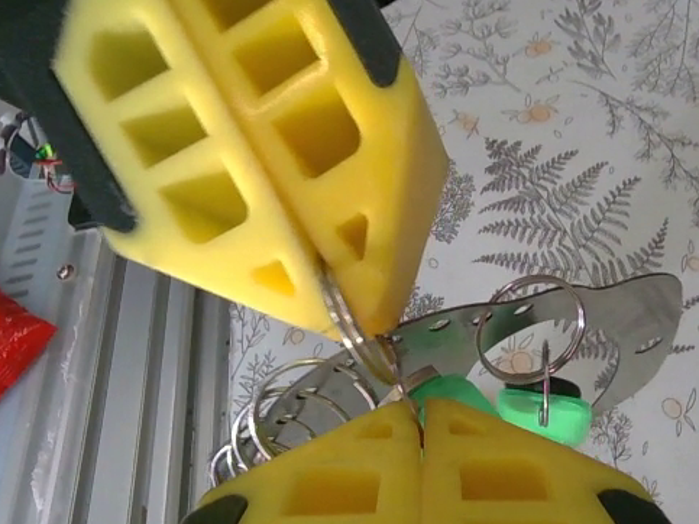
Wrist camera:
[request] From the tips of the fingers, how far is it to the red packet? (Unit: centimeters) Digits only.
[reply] 30.0
